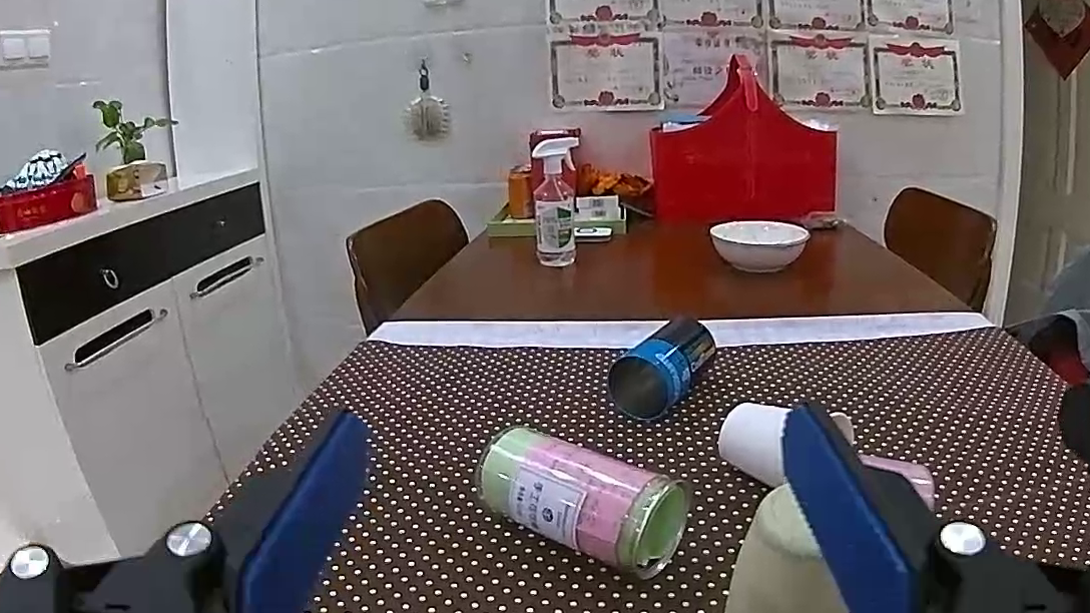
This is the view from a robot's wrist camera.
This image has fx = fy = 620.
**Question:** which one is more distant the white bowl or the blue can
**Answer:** white bowl

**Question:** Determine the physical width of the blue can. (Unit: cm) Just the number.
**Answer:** 6.3

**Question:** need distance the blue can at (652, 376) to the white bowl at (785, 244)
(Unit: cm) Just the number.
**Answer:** 49.5

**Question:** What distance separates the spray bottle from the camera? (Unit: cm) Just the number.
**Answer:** 106.0

